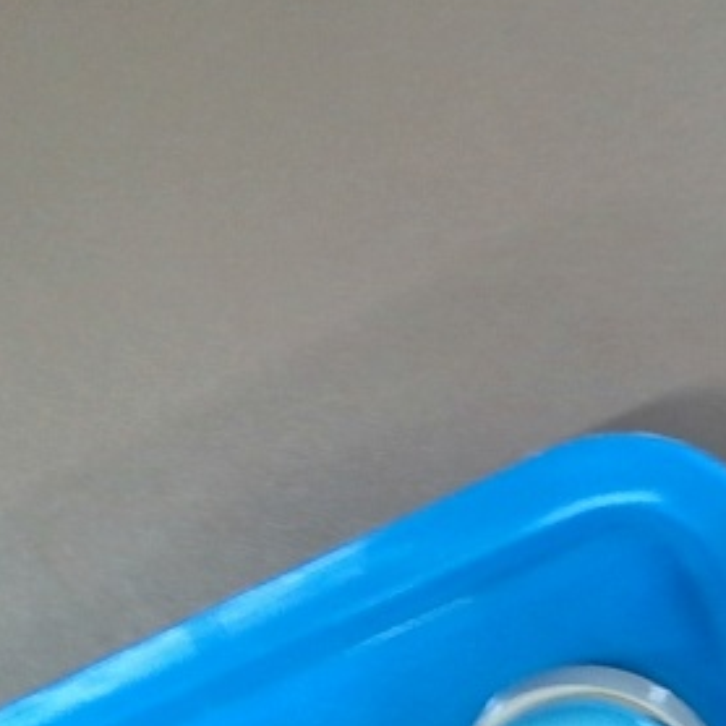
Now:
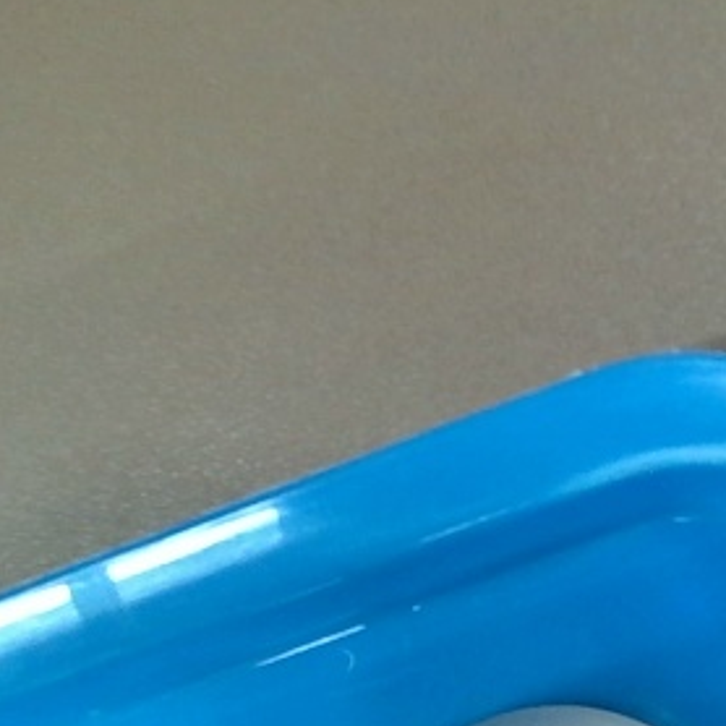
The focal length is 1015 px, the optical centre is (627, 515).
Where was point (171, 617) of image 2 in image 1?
[299, 626]
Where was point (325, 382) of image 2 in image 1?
[381, 457]
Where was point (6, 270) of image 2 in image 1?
[162, 397]
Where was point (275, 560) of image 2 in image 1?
[361, 585]
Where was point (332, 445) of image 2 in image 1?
[390, 499]
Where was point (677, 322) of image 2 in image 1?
[616, 398]
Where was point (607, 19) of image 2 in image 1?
[550, 197]
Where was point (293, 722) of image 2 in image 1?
[380, 689]
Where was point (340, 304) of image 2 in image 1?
[387, 403]
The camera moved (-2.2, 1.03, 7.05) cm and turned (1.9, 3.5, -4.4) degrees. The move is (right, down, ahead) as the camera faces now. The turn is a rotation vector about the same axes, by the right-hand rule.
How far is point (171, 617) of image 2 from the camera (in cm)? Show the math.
Same point in image 1: (299, 626)
Lens distortion: small
Without the rotation = (299, 626) rotated by (-1.9, -3.5, 4.4) degrees = (219, 634)
Disparity in x = 219 - 171 = 48 px
Pixels from centre = 219 - 627 = -408 px
Depth = (focal length × move right - pixels from centre × move ahead) / disparity = (1015 × (-2.2) - (-408) × 7.05) / 48 = (-2233 - (-2876.4)) / 48 = 643.4 / 48 = 13.4 cm
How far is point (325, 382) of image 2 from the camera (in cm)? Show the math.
Same point in image 1: (381, 457)
Lens distortion: small
Without the rotation = (381, 457) rotated by (-1.9, -3.5, 4.4) degrees = (319, 469)
Disparity in y = 469 - 382 = 87 px
Pixels from centre = 469 - 515 = -46 px
Depth = (focal length × move down - pixels from centre × move ahead) / disparity = (1015 × 1.03 - (-46) × 7.05) / 87 = (1045.45 - (-324.3)) / 87 = 1369.75 / 87 = 15.7 cm
